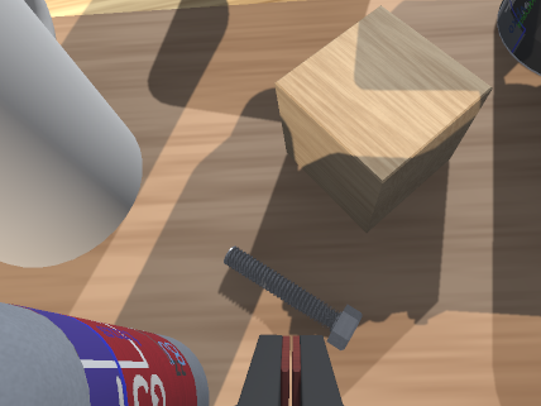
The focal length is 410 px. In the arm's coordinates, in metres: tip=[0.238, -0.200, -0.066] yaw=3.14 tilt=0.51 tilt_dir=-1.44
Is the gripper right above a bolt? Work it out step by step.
Bolt: pixel (296, 297)
Spot straight below the gripper: (295, 363)
Offset right in the image ≈ 0.001 m
Offset up in the image ≈ 0.021 m
Image right, in the arm's axes = (cos(yaw), sin(yaw)) = (cos(3.14), sin(3.14)) = (-1.000, 0.002)
Image up, in the arm's axes = (-sin(yaw), cos(yaw)) = (-0.002, -1.000)
Move = offset right × image right + offset up × image up = 0.001 × (-1.000, 0.002) + 0.021 × (-0.002, -1.000) = (-0.001, -0.021) m
Goal = tip + move = (0.238, -0.200) + (-0.001, -0.021) = (0.237, -0.221) m
Length of the move = √((-0.001)² + (-0.021)²) = 0.021 m
Lined up (within 0.02 m)? 0.021 ≥ 0.02, so no
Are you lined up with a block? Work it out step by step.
Block: pixel (377, 114)
Spot straight below the gripper: (295, 363)
Offset right in the image ≈ 0.028 m
Offset up in the image ≈ 0.069 m
Image right, in the arm's axes = (cos(yaw), sin(yaw)) = (cos(3.14), sin(3.14)) = (-1.000, 0.002)
Image up, in the arm's axes = (-sin(yaw), cos(yaw)) = (-0.002, -1.000)
Move = offset right × image right + offset up × image up = 0.028 × (-1.000, 0.002) + 0.069 × (-0.002, -1.000) = (-0.028, -0.069) m
Goal = tip + move = (0.238, -0.200) + (-0.028, -0.069) = (0.210, -0.269) m
Length of the move = √((-0.028)² + (-0.069)²) = 0.074 m
Lined up (within 0.02 m)? 0.074 ≥ 0.02, so no
